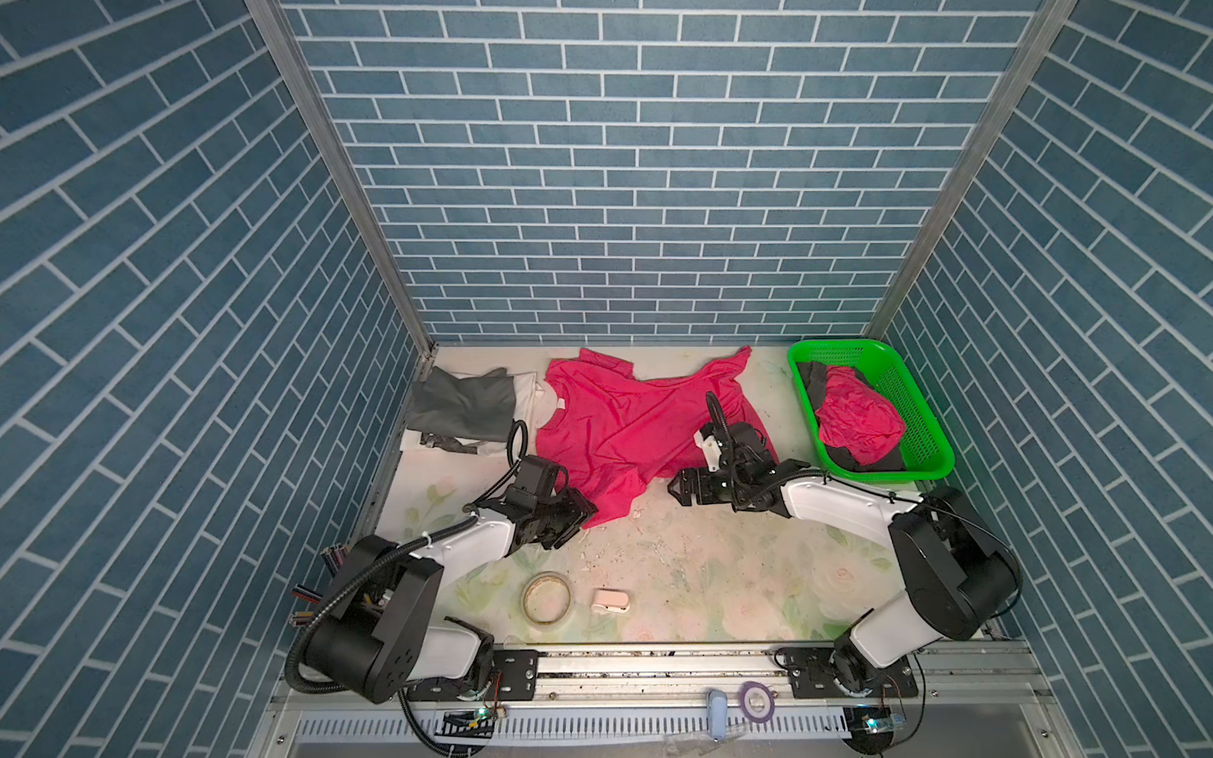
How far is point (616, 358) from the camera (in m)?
1.21
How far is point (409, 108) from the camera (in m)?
0.83
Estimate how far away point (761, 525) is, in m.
0.93
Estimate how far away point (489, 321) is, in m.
1.21
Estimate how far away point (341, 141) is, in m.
0.87
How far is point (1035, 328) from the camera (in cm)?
76.2
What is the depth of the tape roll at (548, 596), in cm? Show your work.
Edges: (521, 596), (574, 596)
Real size: about 9.6 cm
Apparent size = 574 - 521 = 53 px
Focal length: about 470 px
Distance from the camera = focal length * real size / apparent size = 470 * 9.6 / 53 = 85.1 cm
